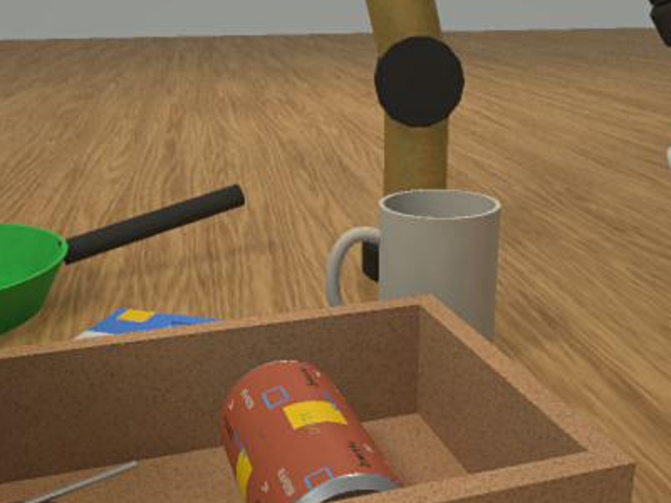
[request] Distance of the spot at 371,324 from the lens? A rough figure will do.
[reply] 48 cm
[request] Please tell me the depth of the spot at 374,29 as seen from the camera. A rough figure will do.
[reply] 70 cm
[request] please estimate depth for the spot at 420,24
A rough figure will do.
[reply] 68 cm
[request] Estimate depth: the spot at 49,259. A rough figure will do.
[reply] 74 cm
[request] Of the two, the spot at 421,207 and the spot at 366,81, which is closest to the camera?
[reply] The spot at 421,207
